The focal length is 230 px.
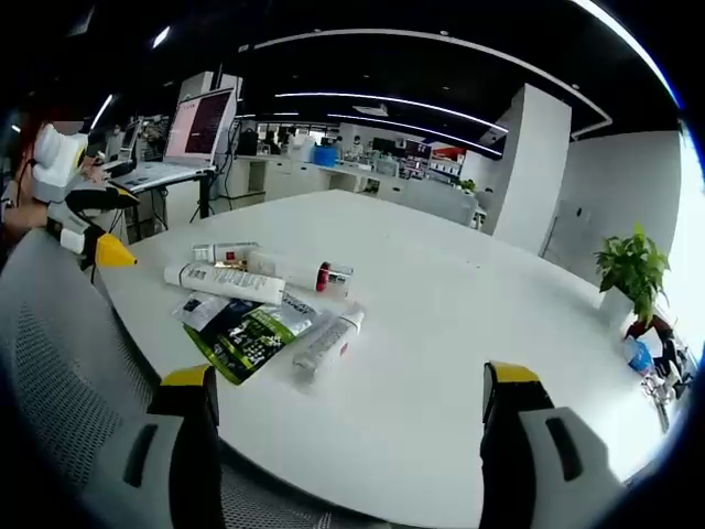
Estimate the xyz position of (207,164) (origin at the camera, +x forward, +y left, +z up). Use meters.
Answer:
(0.495, 0.383, 0.265)

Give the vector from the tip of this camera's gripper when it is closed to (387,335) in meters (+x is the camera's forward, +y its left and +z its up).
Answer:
(0.155, -0.035, -0.035)

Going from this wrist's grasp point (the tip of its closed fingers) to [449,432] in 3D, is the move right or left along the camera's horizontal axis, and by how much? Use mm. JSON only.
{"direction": "right", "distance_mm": 83}

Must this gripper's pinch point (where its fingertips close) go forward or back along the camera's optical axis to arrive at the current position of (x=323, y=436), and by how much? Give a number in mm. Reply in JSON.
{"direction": "forward", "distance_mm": 24}

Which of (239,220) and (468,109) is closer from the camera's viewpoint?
(239,220)

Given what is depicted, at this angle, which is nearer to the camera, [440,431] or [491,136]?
[440,431]

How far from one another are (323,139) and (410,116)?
2.17 meters

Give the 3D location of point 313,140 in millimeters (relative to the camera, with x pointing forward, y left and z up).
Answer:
(2810, 506, 1671)

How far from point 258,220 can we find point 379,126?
552.8cm

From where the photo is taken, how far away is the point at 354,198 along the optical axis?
41.19 inches

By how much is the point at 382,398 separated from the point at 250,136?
12.940 ft

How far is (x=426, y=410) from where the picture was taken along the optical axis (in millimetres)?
187

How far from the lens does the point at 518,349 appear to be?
28.1 centimetres

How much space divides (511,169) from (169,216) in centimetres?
341.6

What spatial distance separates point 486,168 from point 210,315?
5962 millimetres

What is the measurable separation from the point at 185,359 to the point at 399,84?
4.62 m

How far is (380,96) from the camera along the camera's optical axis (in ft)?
12.74

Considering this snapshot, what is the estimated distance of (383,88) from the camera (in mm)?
3546

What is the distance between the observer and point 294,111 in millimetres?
4626

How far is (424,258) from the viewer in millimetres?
543

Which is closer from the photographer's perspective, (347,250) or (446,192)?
(347,250)

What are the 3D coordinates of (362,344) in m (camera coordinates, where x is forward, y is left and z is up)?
(0.262, -0.014, -0.095)

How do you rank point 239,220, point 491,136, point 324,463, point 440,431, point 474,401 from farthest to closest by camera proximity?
1. point 491,136
2. point 239,220
3. point 474,401
4. point 440,431
5. point 324,463

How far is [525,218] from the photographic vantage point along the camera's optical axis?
2.07m

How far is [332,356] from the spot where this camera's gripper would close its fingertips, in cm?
9.4

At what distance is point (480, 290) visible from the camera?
1.458 ft

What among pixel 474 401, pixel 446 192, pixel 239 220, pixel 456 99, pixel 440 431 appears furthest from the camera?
pixel 456 99
